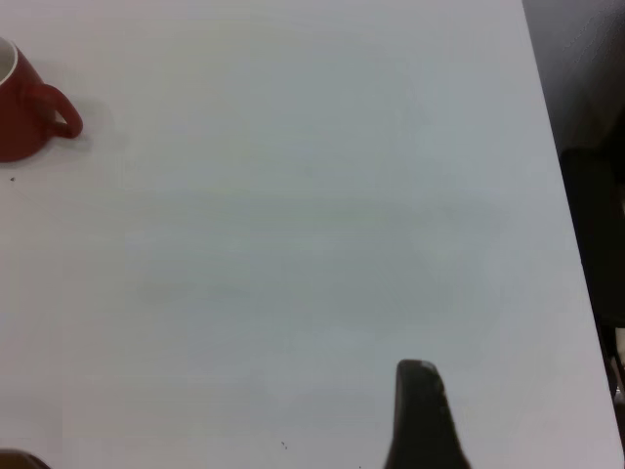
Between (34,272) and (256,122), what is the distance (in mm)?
250

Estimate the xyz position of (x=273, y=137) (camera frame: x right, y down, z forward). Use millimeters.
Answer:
(-33, -102, 593)

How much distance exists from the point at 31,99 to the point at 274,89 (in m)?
0.232

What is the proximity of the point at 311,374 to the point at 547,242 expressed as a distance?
24.2 centimetres

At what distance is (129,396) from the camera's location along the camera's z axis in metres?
0.467

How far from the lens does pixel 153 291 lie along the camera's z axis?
0.510 meters

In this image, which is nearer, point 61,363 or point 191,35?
point 61,363

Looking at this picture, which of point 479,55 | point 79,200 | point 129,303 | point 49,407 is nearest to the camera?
point 49,407

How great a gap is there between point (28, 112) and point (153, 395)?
0.913ft

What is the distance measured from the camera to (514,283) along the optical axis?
20.18 inches

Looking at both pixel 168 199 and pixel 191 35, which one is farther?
pixel 191 35

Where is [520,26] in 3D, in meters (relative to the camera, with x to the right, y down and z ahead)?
(0.238, -0.237, 0.667)

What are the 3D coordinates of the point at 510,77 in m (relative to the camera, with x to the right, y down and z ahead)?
(0.214, -0.171, 0.631)

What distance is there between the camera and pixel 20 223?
0.545 meters

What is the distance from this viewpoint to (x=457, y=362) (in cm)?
47.9

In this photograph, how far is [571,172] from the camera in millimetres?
1039

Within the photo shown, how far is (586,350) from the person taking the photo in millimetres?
484

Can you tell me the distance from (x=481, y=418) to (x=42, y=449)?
332 mm

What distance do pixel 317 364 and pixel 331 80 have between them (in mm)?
310

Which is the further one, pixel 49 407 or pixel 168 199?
pixel 168 199

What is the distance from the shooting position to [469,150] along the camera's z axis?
0.583 m

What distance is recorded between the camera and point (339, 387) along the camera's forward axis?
0.469 m

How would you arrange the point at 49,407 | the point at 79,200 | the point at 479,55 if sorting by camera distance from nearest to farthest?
the point at 49,407
the point at 79,200
the point at 479,55
